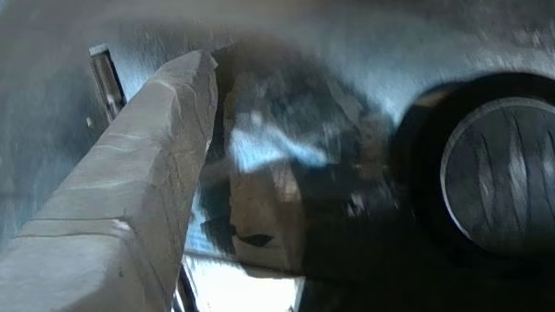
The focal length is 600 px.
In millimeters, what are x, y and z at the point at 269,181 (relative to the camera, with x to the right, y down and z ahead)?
(-1, 5, 134)

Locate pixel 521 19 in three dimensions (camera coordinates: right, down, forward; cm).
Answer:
(5.3, -2.9, 12.0)

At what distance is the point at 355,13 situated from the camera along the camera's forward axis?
13.2 cm

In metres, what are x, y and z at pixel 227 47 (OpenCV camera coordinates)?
(-0.011, -0.025, 0.140)

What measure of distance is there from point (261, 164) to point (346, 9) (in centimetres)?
3.9

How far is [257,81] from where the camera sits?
0.454 feet

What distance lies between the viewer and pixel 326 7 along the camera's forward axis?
0.134m

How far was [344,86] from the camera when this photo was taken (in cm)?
13.3

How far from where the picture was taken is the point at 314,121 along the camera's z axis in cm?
13.5

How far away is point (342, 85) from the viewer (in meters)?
0.133

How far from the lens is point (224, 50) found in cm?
14.0

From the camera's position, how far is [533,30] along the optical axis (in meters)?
0.119

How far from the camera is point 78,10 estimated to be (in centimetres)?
14.6
